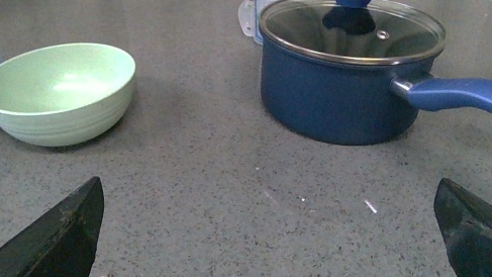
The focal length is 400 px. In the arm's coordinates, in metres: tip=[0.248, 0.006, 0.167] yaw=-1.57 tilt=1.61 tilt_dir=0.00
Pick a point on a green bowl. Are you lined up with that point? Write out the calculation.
Green bowl: at (61, 95)
Spot straight below the gripper: below the picture
Offset right in the picture ≈ -0.188 m
Offset up in the picture ≈ 0.297 m
Picture right, in the arm's axes = (cos(yaw), sin(yaw)) = (cos(-1.57), sin(-1.57)) = (0.001, -1.000)
Picture up, in the arm's axes = (-sin(yaw), cos(yaw)) = (1.000, 0.001)
Move = offset right × picture right + offset up × picture up = -0.188 × (0.001, -1.000) + 0.297 × (1.000, 0.001) = (0.297, 0.188) m
New position = tip + move = (0.248, 0.006) + (0.297, 0.188) = (0.545, 0.194) m
Length of the move = √(0.297² + 0.188²) = 0.352 m
Lined up (within 0.02 m)? 0.352 ≥ 0.02, so no
